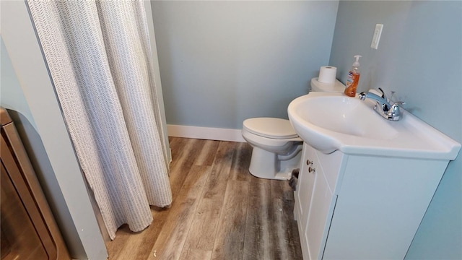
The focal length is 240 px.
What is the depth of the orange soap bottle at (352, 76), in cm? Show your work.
Opposite edges: (358, 54), (349, 96)
True size ≈ 22.3 cm
Size in the image = sqrt((358 - 349)^2 + (96 - 54)^2) = 43 px
Depth = focal length * true size / size in the image = 240 * 22.3 / 43 = 124.5 cm
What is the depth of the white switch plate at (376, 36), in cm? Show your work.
Opposite edges: (380, 23), (373, 48)
True size ≈ 14.0 cm
Size in the image = sqrt((380 - 373)^2 + (48 - 23)^2) = 26 px
Depth = focal length * true size / size in the image = 240 * 14.0 / 26 = 129.2 cm
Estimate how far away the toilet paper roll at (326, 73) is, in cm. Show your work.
Opposite edges: (318, 75), (336, 75)
True size ≈ 13.1 cm
Size in the image = 336 - 318 = 18 px
Depth = focal length * true size / size in the image = 240 * 13.1 / 18 = 174.7 cm
